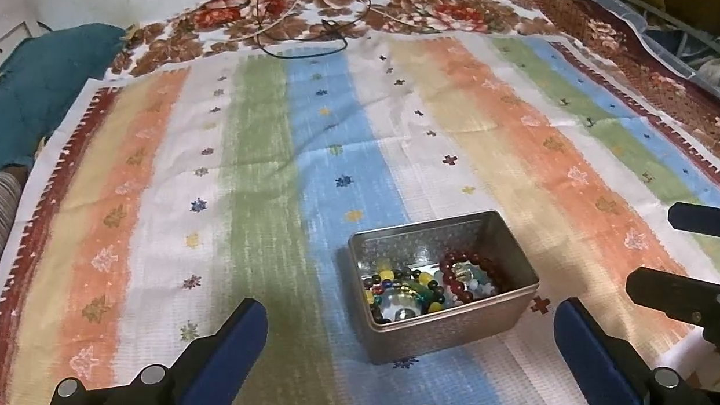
Tell me whether the silver metal tin at (450, 332) needs to go down or up in the image to reach the striped cloth at (300, 180).

up

Which direction, right or left, would a robot push the striped cloth at (300, 180) to get it to the silver metal tin at (450, 332)?

right

width of the silver metal tin at (450, 332) less than 200 millimeters? (yes/no)

yes

If the gripper picked up the striped cloth at (300, 180), would it bring it closer to the camera or farther from the camera to place it at the silver metal tin at (450, 332)?

closer

